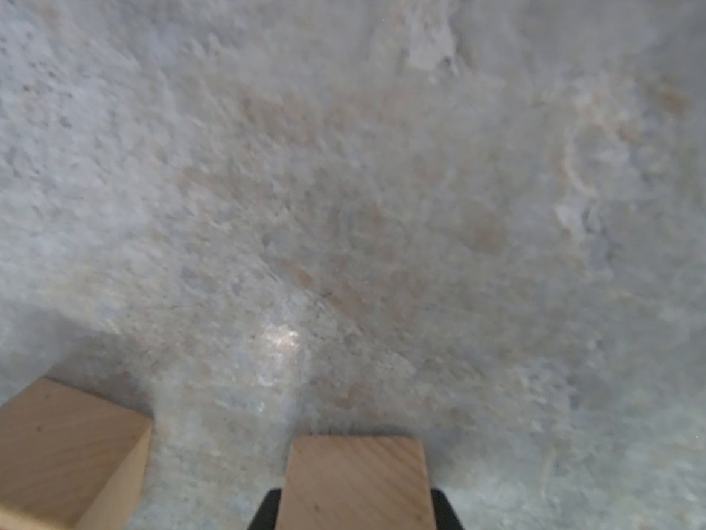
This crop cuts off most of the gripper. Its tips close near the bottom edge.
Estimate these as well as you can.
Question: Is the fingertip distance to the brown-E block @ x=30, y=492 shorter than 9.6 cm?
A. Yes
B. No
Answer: A.

